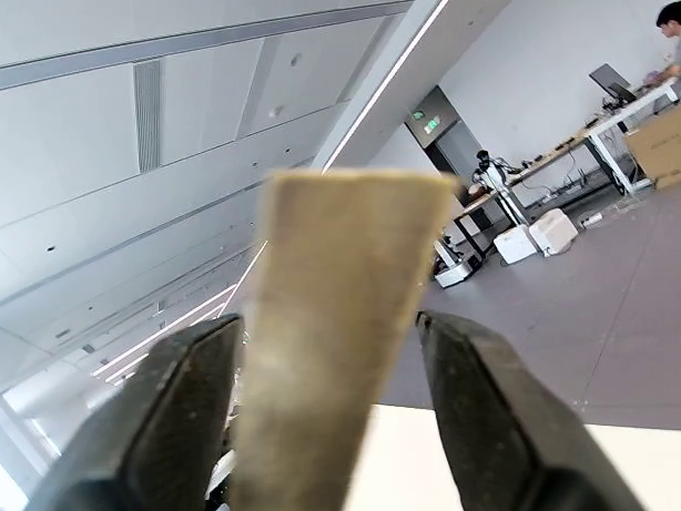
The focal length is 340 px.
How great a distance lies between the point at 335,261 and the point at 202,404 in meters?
0.045

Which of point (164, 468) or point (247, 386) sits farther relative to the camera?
point (247, 386)

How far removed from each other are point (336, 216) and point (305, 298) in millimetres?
23

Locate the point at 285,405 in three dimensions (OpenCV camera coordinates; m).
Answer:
(-0.015, 0.040, 0.086)

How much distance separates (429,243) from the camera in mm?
85

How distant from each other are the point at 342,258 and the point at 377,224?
0.013 metres

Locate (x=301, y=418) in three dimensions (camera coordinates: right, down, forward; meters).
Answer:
(-0.010, 0.043, 0.085)

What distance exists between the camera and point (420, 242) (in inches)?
3.36

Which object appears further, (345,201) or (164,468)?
(345,201)

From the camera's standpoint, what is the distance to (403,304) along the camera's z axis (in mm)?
86

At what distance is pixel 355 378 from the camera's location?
0.282 feet

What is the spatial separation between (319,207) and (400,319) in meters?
0.036

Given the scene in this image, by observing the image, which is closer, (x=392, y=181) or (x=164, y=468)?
(x=164, y=468)

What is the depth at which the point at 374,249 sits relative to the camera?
87mm

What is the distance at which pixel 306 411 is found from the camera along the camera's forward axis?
0.281 ft

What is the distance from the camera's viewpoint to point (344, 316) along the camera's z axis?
0.088 m

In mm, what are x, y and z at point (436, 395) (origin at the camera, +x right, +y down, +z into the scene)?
(23, 34, 78)

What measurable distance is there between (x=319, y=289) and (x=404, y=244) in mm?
25

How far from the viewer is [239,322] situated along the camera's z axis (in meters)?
0.088

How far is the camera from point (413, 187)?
0.086m

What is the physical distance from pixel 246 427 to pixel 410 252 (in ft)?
0.207
